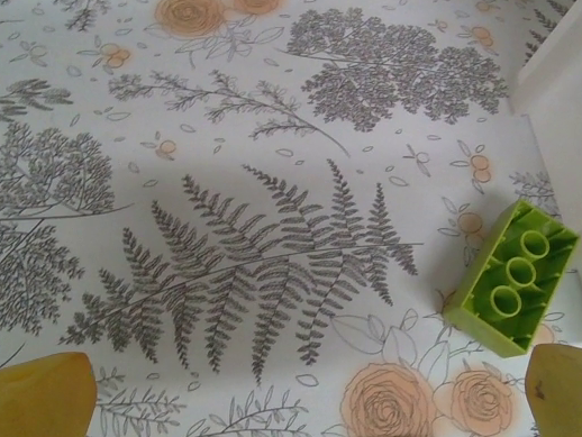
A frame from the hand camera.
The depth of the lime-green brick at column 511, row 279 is 18.2 centimetres.
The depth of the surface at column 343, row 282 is 20.1 centimetres.
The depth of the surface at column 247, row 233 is 20.7 centimetres.
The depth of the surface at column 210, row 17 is 25.8 centimetres.
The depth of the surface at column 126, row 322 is 18.7 centimetres.
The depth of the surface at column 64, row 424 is 8.6 centimetres.
